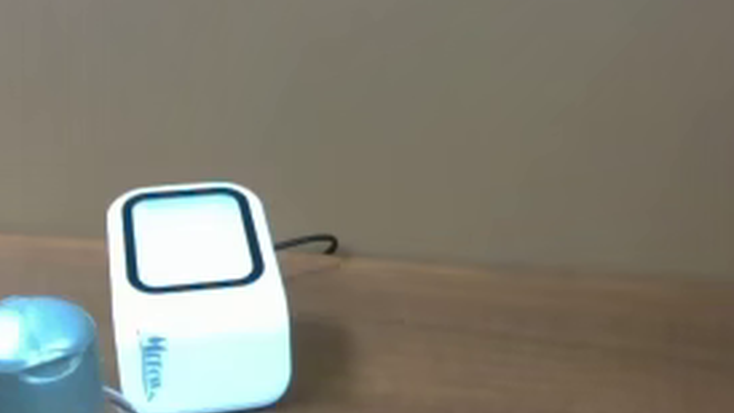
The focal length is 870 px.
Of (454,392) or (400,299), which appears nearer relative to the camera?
(454,392)

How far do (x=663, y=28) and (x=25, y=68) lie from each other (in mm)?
436

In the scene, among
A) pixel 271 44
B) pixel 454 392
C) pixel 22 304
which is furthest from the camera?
pixel 271 44

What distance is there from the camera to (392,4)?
0.577 metres

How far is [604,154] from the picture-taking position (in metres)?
0.596

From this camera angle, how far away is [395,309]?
56.4 centimetres

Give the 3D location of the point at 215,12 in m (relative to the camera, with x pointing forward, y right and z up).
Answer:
(0.594, -0.103, 0.130)

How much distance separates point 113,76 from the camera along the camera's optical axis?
620 millimetres

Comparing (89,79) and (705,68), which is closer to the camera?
(705,68)

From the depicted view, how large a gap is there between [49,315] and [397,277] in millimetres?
423

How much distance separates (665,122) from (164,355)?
357mm

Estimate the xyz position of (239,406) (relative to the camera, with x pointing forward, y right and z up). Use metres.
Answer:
(0.445, -0.067, -0.104)

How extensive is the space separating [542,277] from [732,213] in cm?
13.1

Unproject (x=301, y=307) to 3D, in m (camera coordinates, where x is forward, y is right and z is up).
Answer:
(0.566, -0.044, -0.066)

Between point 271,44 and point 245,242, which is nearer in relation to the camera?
point 245,242

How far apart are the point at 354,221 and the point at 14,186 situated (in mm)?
268

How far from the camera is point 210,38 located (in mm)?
601

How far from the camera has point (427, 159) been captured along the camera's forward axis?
2.011 feet

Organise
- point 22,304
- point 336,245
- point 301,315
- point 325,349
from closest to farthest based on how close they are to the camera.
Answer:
point 22,304 < point 325,349 < point 301,315 < point 336,245

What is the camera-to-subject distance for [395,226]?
635 millimetres

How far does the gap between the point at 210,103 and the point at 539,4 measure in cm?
23.1

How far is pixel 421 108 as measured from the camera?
60.1 centimetres

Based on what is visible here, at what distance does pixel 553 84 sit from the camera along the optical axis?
0.583 meters
